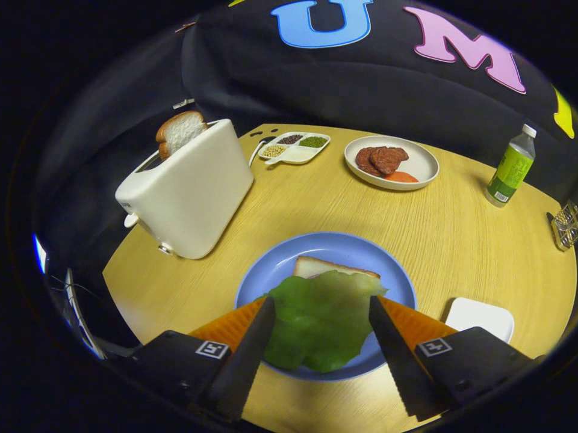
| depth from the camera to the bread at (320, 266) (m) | 0.210 |
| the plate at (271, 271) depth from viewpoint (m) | 0.231 |
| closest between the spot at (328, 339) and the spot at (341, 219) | spot at (328, 339) |
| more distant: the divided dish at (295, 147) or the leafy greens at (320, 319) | divided dish |
